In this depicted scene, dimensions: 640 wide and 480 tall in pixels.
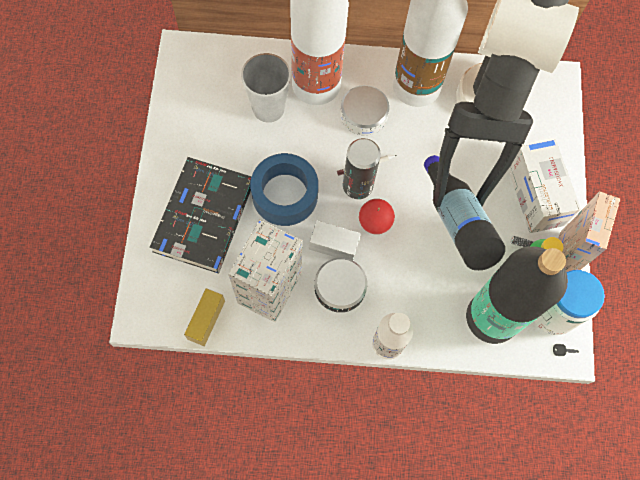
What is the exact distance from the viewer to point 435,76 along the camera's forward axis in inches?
49.35

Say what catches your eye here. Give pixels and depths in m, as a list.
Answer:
- can (364, 110): 1.301 m
- box (267, 270): 1.061 m

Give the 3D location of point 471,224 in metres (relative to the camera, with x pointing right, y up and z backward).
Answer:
(0.211, 0.022, -1.041)

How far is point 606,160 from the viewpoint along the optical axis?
215.6cm

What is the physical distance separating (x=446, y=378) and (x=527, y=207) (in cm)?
79.9

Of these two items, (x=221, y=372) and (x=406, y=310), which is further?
(x=221, y=372)

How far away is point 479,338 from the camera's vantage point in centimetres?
120.6

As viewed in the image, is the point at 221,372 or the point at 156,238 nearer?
the point at 156,238

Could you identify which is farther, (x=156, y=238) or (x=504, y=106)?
(x=156, y=238)

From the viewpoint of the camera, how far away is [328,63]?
121.9cm

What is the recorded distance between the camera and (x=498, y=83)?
0.977m

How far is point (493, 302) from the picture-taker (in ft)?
3.480

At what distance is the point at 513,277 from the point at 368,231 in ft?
1.030

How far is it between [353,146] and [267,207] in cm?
17.5

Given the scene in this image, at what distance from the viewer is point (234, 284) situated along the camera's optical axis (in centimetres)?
109.9

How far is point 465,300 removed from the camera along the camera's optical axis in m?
1.230

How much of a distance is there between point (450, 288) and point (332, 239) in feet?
0.696

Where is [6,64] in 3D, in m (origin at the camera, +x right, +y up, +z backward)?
(-0.925, 0.518, -2.210)
